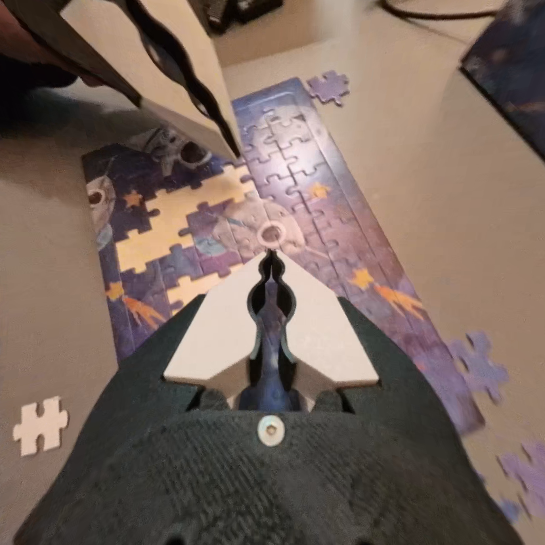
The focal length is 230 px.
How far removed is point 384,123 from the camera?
0.664 ft

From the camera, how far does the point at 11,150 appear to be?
227 millimetres

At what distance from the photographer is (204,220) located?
0.192m

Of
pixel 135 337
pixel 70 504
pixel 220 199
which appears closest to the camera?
pixel 70 504

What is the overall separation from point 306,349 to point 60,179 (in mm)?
276

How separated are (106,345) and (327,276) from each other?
17.6cm

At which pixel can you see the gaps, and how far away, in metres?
[188,206], 0.198 metres

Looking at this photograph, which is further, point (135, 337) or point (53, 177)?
point (53, 177)

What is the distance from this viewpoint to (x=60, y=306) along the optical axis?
184mm

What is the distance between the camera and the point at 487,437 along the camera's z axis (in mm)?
142

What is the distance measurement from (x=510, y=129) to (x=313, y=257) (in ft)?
0.655

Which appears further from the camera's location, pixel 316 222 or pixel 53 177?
pixel 53 177

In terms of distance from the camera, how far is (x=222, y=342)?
74 mm

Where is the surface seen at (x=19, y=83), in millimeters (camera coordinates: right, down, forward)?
(-240, -179, 217)

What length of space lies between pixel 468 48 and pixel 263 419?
1.039 feet

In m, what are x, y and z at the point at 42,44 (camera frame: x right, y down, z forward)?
(-0.118, -0.118, 0.118)

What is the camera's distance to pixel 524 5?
0.535ft

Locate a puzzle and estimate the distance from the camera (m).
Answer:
(328,87), 0.216 m

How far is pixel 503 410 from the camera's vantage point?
0.145 meters
